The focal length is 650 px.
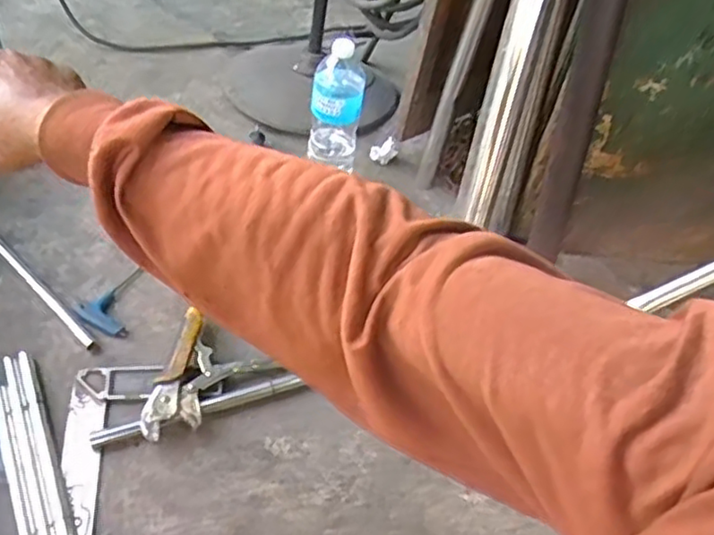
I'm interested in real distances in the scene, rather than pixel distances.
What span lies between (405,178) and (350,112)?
0.217 metres

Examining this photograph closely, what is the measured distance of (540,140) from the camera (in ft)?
3.277

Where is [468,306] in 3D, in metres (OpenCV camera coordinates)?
(0.049, 0.017, 0.289)

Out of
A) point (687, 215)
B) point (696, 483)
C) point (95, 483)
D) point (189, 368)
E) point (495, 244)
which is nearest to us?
point (696, 483)

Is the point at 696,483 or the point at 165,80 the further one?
the point at 165,80

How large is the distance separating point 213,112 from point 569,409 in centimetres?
107.6

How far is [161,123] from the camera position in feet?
1.163

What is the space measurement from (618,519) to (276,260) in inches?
7.79

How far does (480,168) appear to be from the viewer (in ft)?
2.879

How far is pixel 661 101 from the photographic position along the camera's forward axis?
94.6 centimetres

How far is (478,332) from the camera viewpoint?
0.927ft

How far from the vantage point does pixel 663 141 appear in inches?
39.58

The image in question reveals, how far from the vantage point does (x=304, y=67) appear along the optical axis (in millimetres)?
1223

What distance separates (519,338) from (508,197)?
0.821m

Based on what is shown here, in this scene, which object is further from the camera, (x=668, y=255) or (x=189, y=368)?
(x=668, y=255)

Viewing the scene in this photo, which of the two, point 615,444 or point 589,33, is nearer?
point 615,444

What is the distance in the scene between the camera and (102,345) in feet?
2.836

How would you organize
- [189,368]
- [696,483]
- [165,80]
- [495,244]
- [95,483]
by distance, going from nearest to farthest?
[696,483] → [495,244] → [95,483] → [189,368] → [165,80]

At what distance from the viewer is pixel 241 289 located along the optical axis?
14.52 inches

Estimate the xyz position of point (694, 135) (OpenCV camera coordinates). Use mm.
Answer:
(503, -197, 1004)

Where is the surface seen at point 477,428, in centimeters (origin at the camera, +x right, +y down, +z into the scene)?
(5.7, 7.6, 31.4)

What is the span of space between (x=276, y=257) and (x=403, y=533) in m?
0.548

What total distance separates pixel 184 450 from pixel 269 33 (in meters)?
0.941
